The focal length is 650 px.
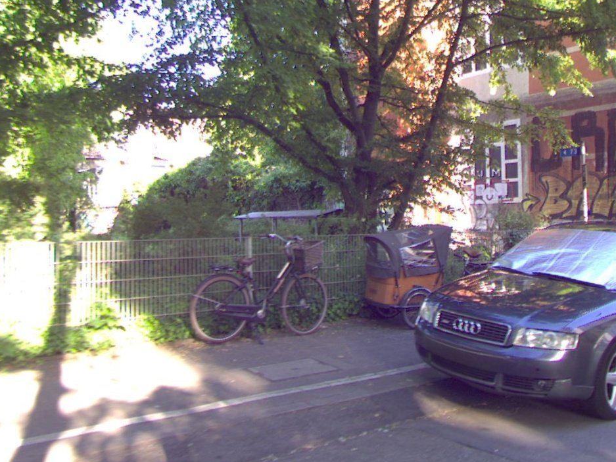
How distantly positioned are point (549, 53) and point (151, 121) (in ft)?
24.4

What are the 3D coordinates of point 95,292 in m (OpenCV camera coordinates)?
(-2.75, 0.76, 8.54)

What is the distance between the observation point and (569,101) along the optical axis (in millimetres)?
15431

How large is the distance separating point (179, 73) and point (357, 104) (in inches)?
164

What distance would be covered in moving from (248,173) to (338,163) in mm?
16311

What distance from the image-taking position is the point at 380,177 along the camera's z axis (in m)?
12.7

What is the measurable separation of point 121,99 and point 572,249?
691 centimetres

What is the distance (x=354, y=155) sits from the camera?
11.5 m

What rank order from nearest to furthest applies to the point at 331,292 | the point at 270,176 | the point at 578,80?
the point at 331,292, the point at 578,80, the point at 270,176

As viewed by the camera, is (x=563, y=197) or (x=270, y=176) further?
(x=270, y=176)

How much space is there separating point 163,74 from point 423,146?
4.74 m

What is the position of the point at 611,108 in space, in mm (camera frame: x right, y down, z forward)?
(6846, -2668, 14549)

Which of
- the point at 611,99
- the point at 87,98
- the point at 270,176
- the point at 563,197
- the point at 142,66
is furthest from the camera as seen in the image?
the point at 270,176

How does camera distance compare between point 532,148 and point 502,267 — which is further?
point 532,148

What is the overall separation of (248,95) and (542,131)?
8.12 meters

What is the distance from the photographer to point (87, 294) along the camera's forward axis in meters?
8.43

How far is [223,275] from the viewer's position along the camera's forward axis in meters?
7.21

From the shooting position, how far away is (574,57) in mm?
13048

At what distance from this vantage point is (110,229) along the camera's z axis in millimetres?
8512

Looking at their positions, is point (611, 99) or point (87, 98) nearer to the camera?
point (87, 98)

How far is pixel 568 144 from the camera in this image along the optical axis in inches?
533

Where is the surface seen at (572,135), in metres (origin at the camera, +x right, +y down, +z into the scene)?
(5.44, -1.88, 13.25)

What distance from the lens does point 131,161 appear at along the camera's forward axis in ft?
170
